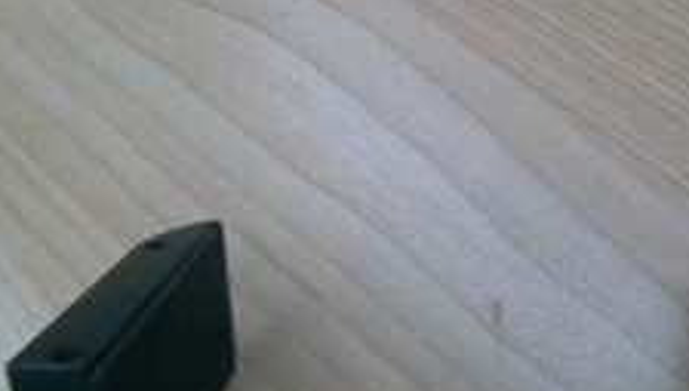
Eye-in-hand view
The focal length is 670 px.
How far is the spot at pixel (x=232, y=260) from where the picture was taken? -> 0.114 meters
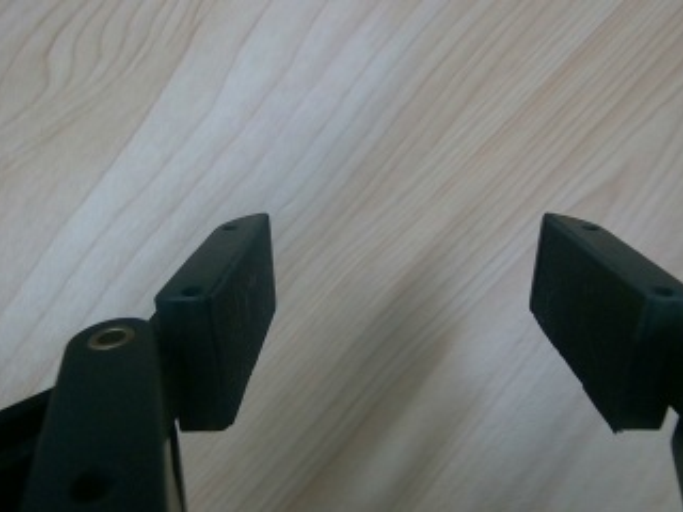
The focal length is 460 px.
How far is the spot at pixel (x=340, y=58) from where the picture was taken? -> 0.153 meters
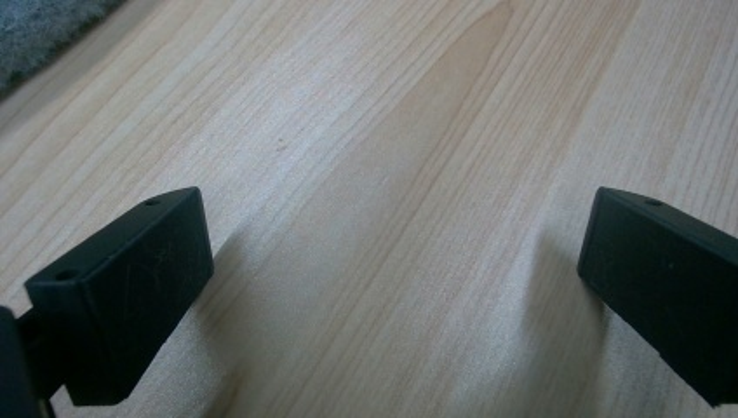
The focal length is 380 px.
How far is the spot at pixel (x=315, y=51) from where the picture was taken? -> 0.123 meters
